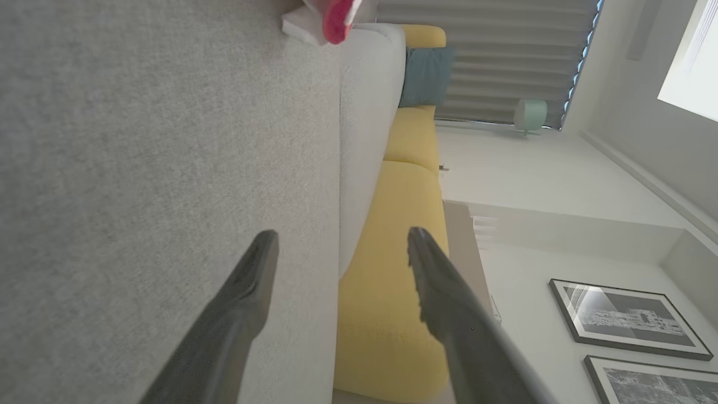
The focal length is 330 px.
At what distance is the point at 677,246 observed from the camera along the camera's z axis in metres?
1.990

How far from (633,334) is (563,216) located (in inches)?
27.85

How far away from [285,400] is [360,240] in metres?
0.821

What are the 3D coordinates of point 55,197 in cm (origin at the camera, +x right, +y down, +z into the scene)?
(-8.4, -0.1, 8.3)

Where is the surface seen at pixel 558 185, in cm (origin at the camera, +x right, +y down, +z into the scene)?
(141.2, -11.3, 236.5)

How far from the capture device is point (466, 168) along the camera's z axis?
99.78 inches

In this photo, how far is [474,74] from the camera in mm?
3470

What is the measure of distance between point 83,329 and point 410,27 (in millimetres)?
2940

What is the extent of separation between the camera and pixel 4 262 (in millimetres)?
74

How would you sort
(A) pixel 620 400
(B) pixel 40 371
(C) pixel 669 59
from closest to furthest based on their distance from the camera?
(B) pixel 40 371 < (A) pixel 620 400 < (C) pixel 669 59

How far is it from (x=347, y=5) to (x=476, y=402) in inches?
6.98

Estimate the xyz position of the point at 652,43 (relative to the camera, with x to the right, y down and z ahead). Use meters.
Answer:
(2.439, -1.315, 2.739)

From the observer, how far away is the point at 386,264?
3.302ft

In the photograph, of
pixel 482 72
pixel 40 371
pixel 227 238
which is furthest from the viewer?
pixel 482 72

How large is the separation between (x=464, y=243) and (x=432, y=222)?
520 millimetres

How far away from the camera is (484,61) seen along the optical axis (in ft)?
11.138

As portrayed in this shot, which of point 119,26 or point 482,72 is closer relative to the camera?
point 119,26

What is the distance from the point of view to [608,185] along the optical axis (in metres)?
2.421

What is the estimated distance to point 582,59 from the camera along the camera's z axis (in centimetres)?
327.8

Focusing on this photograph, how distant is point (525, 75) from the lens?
341.6 cm

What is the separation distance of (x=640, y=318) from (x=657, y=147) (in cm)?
164.2

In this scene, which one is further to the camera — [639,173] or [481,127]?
[481,127]

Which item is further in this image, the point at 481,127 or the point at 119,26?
the point at 481,127
